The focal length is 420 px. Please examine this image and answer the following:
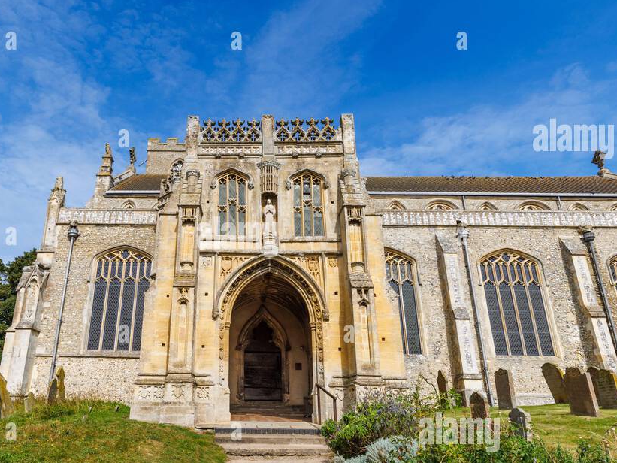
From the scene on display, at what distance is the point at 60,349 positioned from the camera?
17.1m

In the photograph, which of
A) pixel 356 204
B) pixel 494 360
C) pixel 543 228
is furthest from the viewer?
pixel 543 228

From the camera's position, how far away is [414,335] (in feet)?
67.1

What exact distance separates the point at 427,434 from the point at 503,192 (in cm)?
2809

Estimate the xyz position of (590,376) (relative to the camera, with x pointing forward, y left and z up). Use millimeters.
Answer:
(12539, -7482, -4013)

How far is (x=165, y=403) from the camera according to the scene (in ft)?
38.9

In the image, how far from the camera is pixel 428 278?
21.6 meters

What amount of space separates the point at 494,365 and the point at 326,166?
37.9ft

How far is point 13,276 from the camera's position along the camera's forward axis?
3028 centimetres

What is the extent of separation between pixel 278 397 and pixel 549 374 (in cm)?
1022

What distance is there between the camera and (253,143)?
1740 centimetres

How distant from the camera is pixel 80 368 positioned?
16.9 m

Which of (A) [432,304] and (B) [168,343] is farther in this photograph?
(A) [432,304]

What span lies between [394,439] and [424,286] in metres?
14.5

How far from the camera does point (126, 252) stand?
20.3 meters

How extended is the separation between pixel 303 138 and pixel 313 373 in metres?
9.41

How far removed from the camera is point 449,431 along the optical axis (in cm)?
542

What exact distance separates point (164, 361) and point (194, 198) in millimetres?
5850

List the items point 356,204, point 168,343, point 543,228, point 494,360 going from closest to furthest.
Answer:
point 168,343, point 356,204, point 494,360, point 543,228

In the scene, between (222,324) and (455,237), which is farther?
(455,237)

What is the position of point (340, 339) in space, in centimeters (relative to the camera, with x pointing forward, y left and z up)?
(1453, -103, -373)

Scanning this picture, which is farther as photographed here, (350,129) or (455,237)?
(455,237)

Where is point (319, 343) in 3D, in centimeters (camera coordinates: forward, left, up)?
(1451, -29, -391)
